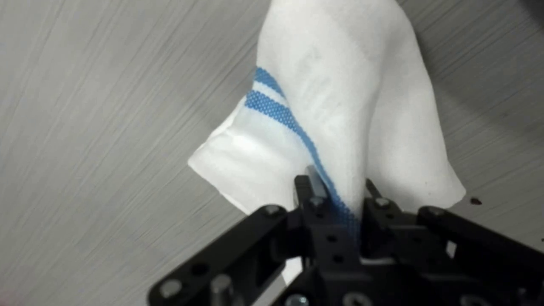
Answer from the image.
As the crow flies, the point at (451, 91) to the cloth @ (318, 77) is 3.7 inches.
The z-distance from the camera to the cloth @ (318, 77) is 5.1 inches.
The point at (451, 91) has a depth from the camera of 6.9 inches.
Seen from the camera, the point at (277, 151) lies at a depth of 7.0 inches.
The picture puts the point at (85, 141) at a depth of 9.8 inches.
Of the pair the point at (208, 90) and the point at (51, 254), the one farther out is the point at (51, 254).
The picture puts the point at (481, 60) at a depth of 6.5 inches.
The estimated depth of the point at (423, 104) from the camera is 6.0 inches.
